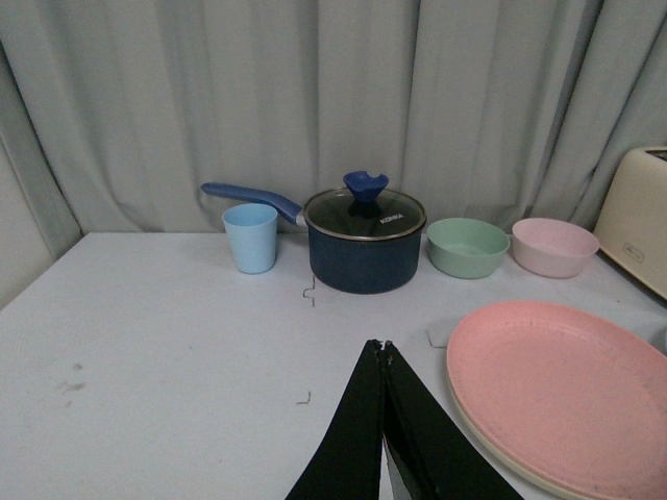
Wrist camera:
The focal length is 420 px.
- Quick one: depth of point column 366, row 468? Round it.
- The camera is 6 centimetres from point column 366, row 468.
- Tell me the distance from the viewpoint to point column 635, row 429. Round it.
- 37 centimetres or so.
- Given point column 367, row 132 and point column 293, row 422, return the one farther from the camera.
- Looks like point column 367, row 132.
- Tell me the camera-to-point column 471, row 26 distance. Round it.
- The depth is 50 centimetres.
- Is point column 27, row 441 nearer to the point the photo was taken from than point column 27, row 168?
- yep
